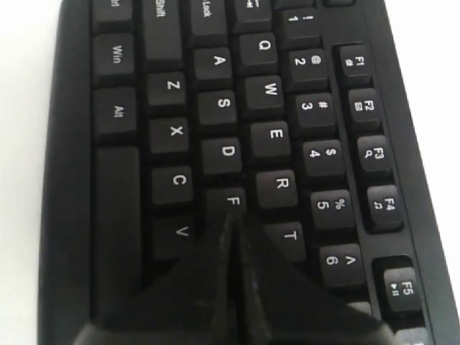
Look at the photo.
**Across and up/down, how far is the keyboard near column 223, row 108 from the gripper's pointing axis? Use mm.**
Go 3 mm to the left and 44 mm up.

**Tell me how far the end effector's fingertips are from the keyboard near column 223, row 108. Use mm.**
Around 55 mm, I'd say.

